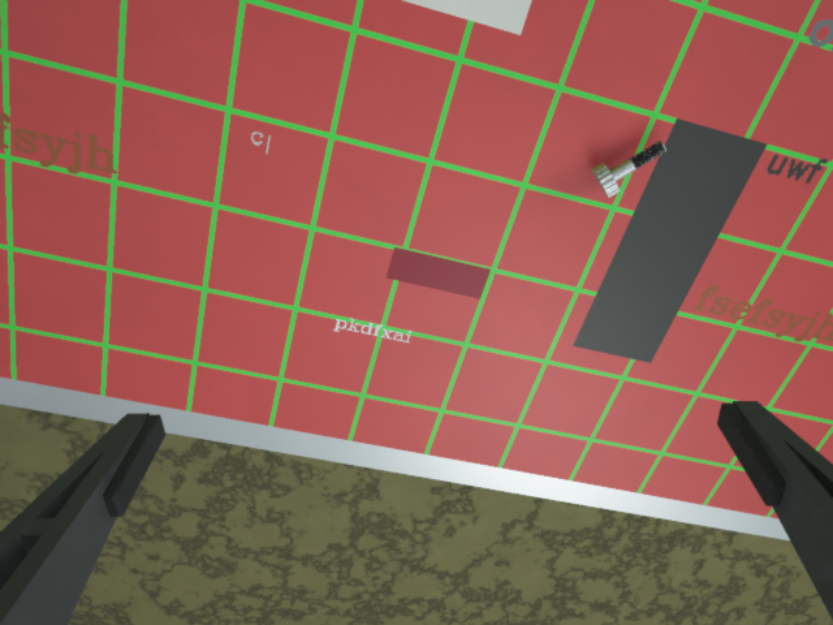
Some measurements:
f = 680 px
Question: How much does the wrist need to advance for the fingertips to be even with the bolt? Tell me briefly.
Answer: 134 mm or so.

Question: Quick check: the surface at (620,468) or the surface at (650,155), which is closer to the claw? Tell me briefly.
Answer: closer: the surface at (650,155)

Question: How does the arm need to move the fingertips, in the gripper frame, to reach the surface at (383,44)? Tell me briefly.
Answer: The move is 16 mm left, 45 mm up and 137 mm forward.

